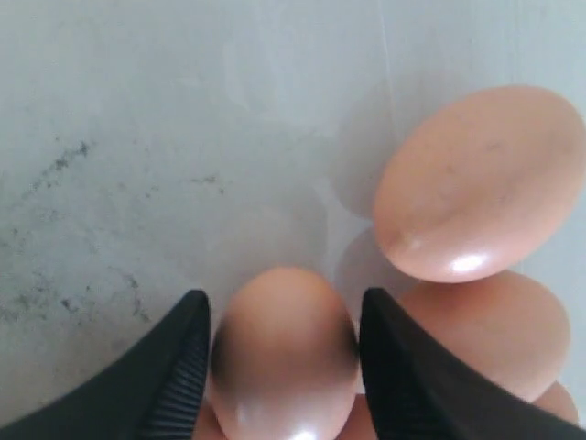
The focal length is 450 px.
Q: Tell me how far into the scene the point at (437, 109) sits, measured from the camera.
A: 14.6 cm.
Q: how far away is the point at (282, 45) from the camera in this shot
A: 12.9 cm.
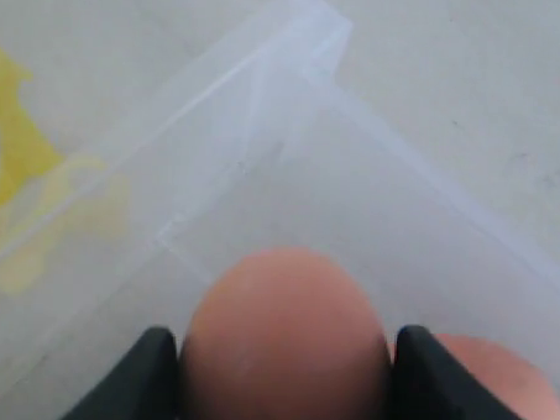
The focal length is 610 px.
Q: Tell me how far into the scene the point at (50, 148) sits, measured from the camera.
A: 19.1 cm.
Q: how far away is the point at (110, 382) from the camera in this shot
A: 9.6 cm.
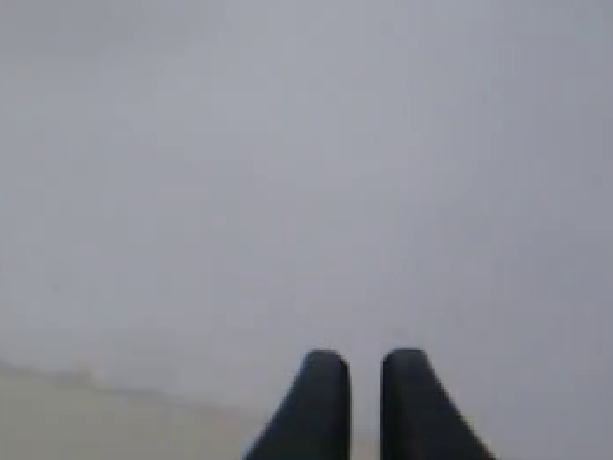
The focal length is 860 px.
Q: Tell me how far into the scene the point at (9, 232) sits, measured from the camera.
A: 48.1 cm.
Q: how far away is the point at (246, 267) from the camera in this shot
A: 46.9 cm.
